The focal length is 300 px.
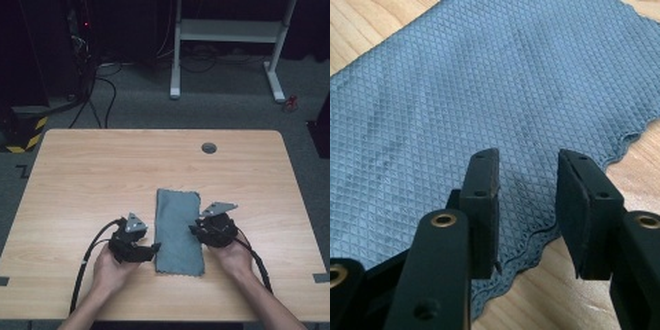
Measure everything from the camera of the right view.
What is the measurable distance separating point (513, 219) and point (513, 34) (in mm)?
100

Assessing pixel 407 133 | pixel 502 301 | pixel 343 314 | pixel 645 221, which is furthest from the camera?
pixel 407 133

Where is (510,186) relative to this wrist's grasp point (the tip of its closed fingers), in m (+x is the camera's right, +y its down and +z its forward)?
(-0.006, 0.000, 0.004)

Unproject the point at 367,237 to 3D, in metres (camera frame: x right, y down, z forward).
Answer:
(-0.046, 0.026, 0.110)

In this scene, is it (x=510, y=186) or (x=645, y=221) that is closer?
(x=645, y=221)

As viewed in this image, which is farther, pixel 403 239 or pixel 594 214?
pixel 403 239

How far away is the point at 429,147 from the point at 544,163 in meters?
0.048

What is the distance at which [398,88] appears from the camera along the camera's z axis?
0.141 m

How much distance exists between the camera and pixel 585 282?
100mm

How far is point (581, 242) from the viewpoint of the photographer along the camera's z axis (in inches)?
2.97

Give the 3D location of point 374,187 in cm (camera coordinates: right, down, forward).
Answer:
(-4.7, 0.9, 11.8)

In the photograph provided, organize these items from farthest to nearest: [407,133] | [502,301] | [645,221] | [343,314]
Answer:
[407,133] → [502,301] → [645,221] → [343,314]

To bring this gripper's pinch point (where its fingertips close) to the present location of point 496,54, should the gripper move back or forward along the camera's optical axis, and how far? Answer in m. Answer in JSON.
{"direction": "forward", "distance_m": 0.037}

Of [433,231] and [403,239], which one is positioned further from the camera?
[403,239]

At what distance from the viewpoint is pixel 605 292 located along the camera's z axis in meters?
0.098

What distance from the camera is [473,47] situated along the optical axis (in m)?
0.152

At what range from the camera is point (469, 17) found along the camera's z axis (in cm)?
16.0

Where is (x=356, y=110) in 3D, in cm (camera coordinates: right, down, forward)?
(-6.2, -2.5, 13.6)

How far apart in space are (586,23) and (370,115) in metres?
0.119

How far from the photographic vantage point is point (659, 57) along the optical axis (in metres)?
0.144

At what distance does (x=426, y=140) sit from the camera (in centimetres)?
12.7

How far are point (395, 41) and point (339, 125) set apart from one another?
2.15 inches

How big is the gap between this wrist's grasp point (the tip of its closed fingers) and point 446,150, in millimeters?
38

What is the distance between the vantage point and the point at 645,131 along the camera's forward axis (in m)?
0.126

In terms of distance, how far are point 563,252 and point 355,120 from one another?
10.4cm

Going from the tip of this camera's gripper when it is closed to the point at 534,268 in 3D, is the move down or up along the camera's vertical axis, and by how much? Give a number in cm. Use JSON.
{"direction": "down", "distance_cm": 2.7}
